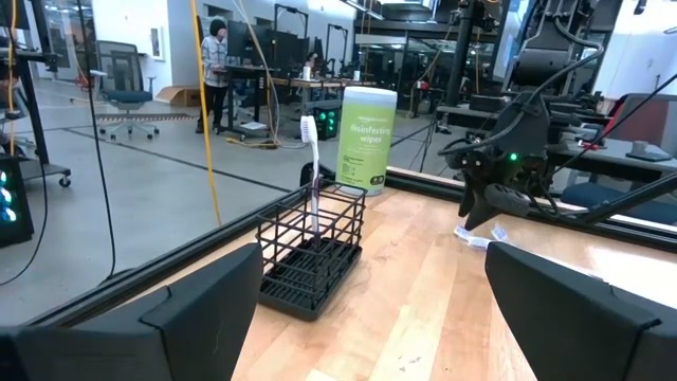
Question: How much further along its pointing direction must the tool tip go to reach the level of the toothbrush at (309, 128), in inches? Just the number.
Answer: 11.4

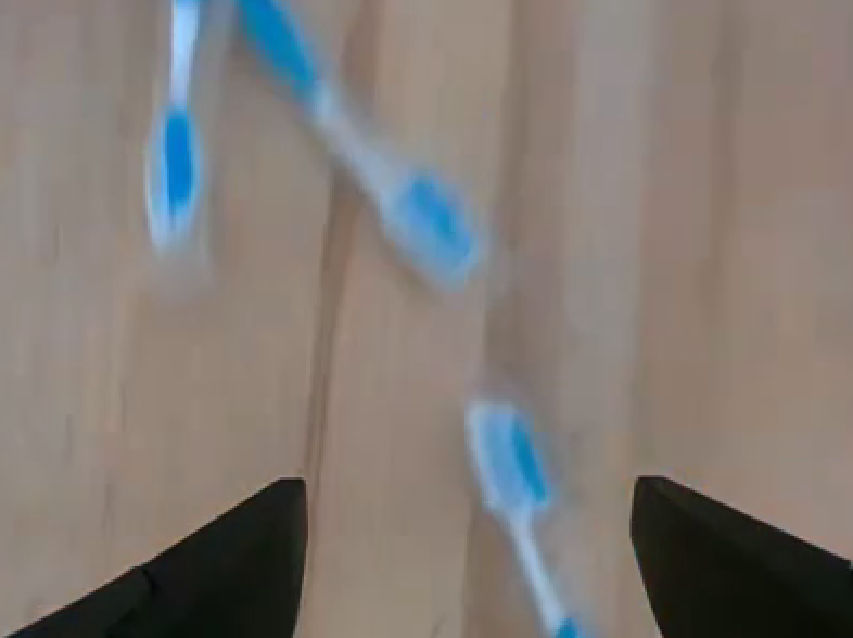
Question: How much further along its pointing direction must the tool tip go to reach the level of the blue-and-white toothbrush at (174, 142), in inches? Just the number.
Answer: 3.5

